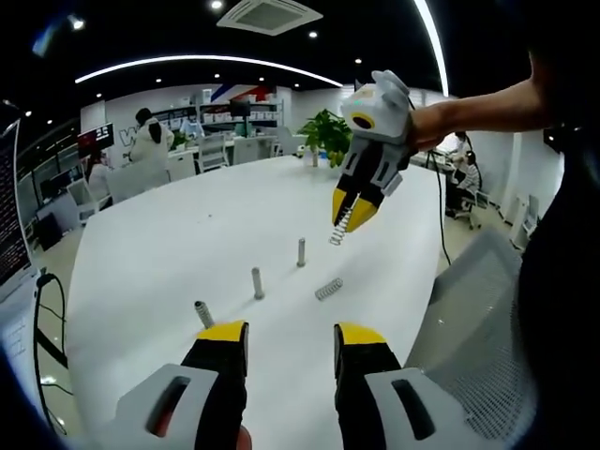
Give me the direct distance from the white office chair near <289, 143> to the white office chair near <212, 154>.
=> About 1459 millimetres
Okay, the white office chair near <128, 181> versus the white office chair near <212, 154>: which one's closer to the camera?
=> The white office chair near <128, 181>
